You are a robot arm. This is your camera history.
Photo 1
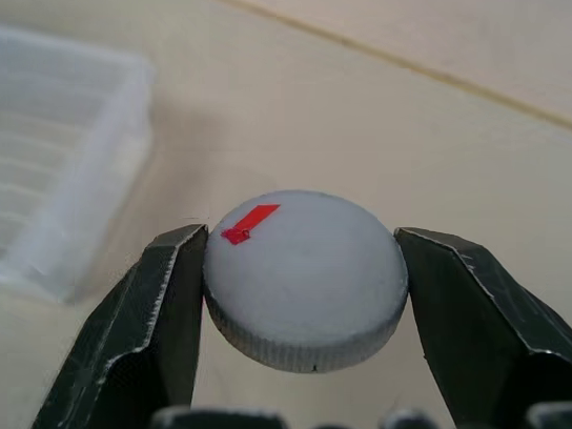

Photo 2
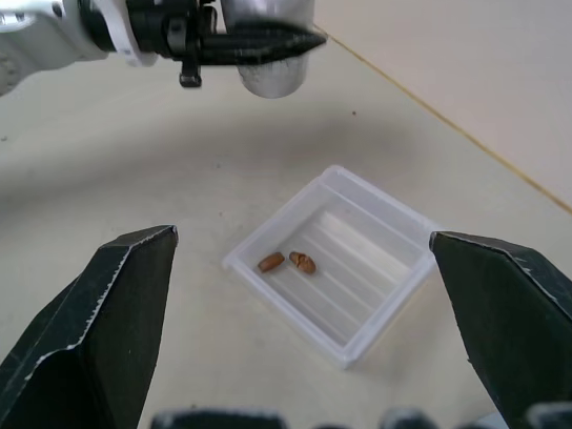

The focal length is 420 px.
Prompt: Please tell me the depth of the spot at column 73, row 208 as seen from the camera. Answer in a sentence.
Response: Its depth is about 31.7 cm.

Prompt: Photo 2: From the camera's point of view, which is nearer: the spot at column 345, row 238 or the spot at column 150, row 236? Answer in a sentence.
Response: Pretty sure it's the spot at column 150, row 236.

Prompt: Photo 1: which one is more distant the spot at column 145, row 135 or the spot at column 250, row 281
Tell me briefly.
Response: Looks like the spot at column 145, row 135.

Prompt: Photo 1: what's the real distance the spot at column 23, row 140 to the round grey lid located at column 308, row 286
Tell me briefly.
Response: Close to 17.1 cm.

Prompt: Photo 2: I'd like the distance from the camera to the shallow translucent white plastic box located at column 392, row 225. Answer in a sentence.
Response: The camera is 28.7 cm from the shallow translucent white plastic box located at column 392, row 225.

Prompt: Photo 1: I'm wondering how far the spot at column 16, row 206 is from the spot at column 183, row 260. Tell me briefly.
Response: ~12.9 cm

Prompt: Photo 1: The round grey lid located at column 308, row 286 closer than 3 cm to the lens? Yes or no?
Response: No.

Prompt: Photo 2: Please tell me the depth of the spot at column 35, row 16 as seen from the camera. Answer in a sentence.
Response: The depth is 21.8 cm.

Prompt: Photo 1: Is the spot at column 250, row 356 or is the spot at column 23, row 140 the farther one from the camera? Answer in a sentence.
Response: That would be the spot at column 23, row 140.

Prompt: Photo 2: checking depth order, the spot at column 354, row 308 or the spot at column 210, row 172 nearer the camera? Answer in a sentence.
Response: The spot at column 354, row 308 is nearer the lens.

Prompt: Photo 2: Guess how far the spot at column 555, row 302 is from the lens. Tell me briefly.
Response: Somewhere near 6.7 cm.

